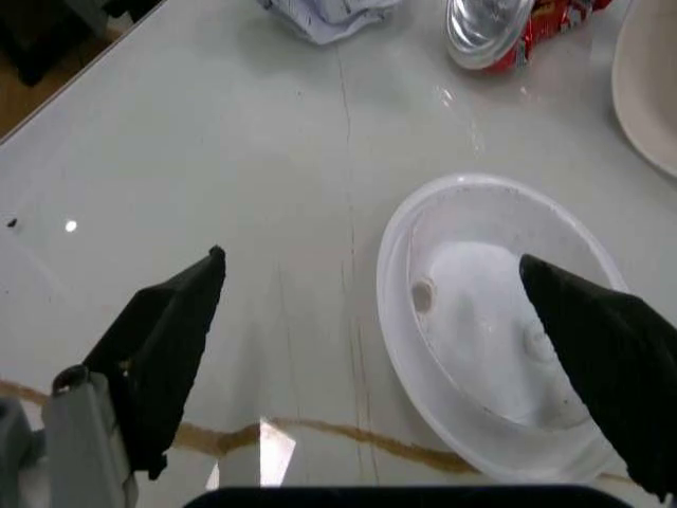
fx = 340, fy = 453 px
Depth check: is pixel column 73, row 259 in front of pixel column 428, row 114 from the camera's point of view?
yes

Length of the straight line joining pixel column 498, row 160 and pixel column 60, row 326?
208 millimetres

Can you tell how much farther the camera is from pixel column 663, row 91 than from pixel column 60, row 326?
37 millimetres

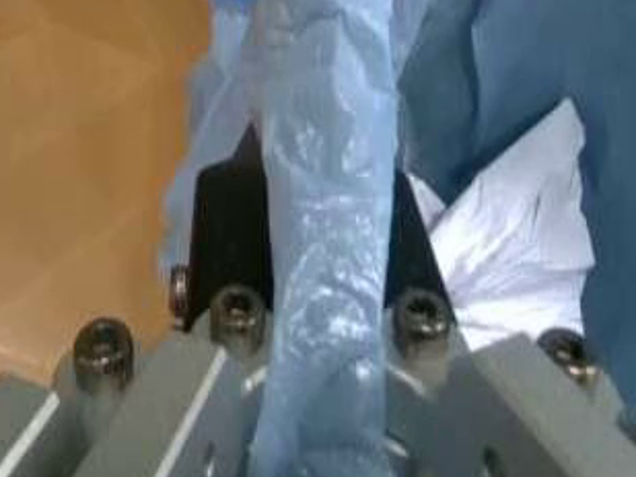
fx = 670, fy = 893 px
Depth check: is pixel column 165, row 40 in front of pixel column 106, row 305 from the camera's point of view?
no

Length of the straight line joining pixel column 165, row 40 and pixel column 106, row 305?
362 millimetres

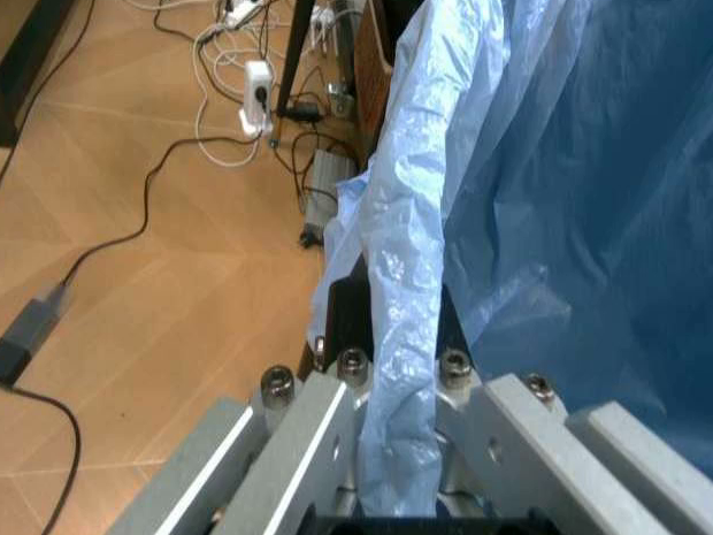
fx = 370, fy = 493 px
Length of the straight line joining pixel column 109, row 54 and pixel column 40, row 55?
192 millimetres

